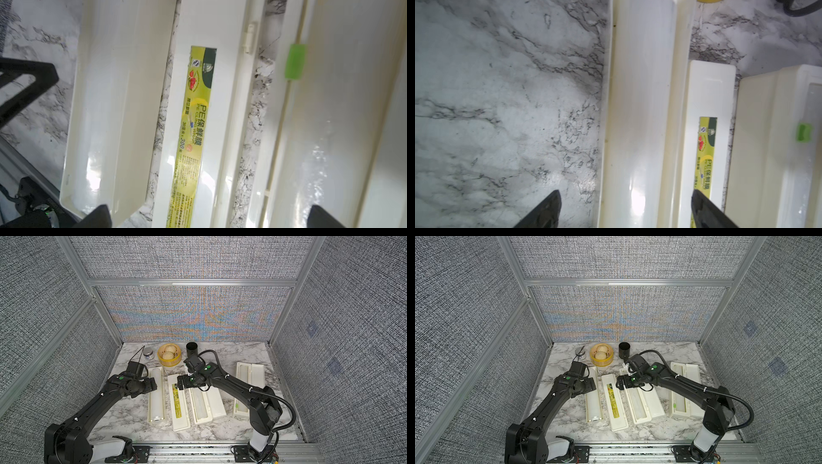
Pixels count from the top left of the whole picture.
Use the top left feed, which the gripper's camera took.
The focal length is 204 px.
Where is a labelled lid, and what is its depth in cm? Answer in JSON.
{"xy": [200, 132], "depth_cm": 21.7}
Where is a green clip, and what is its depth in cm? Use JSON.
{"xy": [294, 61], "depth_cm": 14.0}
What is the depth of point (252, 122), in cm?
23.0
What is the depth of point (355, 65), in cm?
13.2
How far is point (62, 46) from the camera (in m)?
0.347
